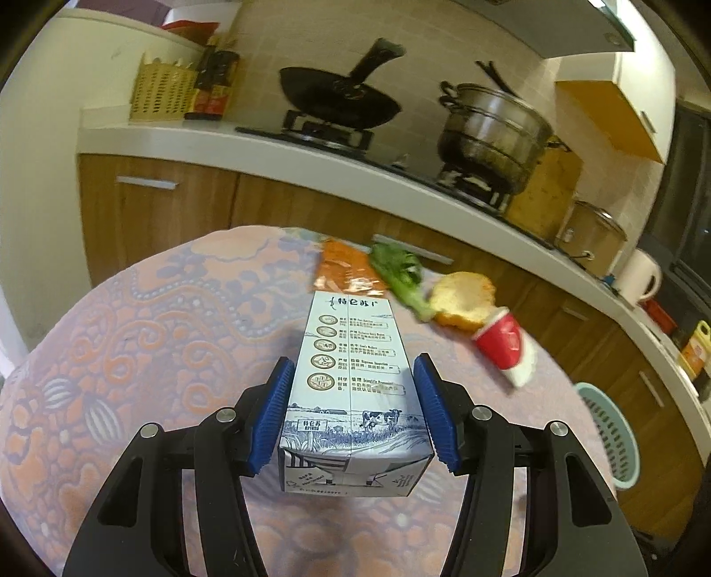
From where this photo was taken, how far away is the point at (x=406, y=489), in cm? 8.6
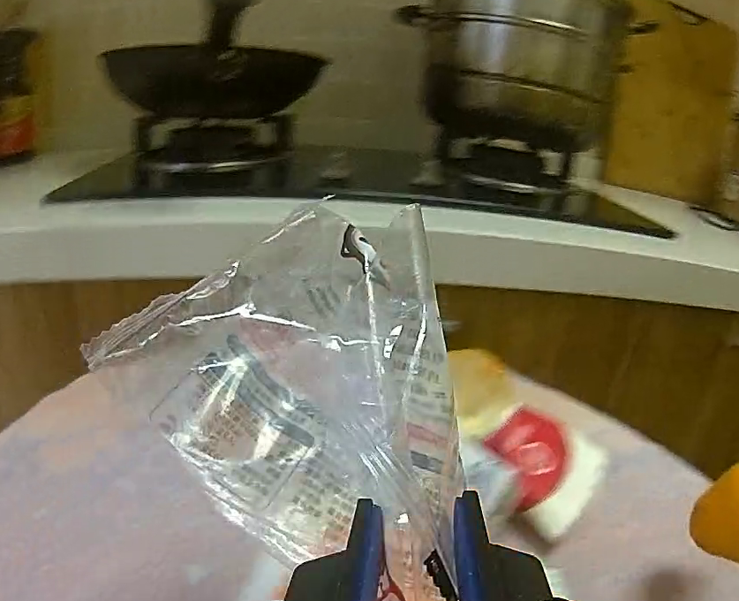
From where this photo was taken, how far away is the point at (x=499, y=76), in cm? 63.6
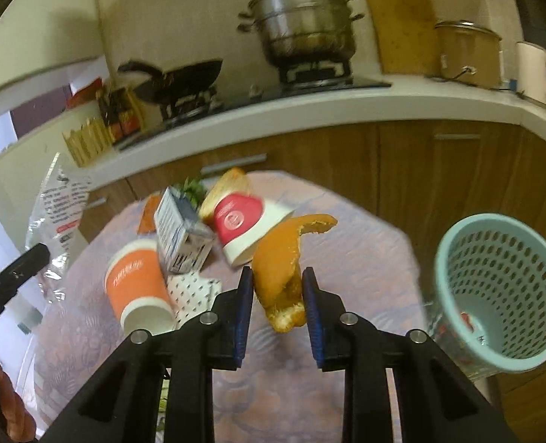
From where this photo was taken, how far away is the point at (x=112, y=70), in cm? 75.2
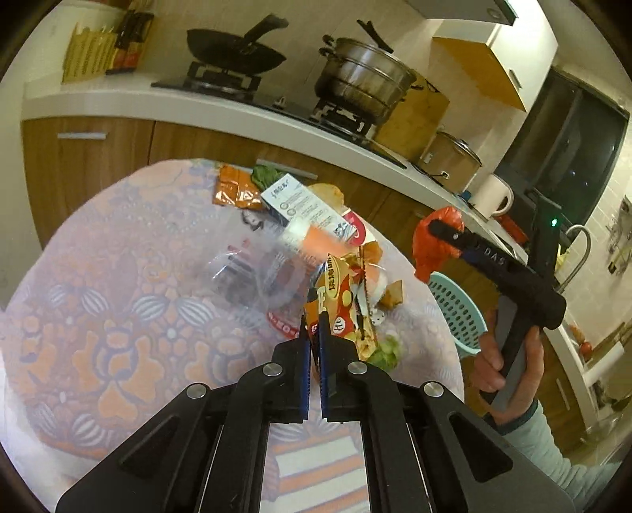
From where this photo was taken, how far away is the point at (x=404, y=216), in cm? 70.5
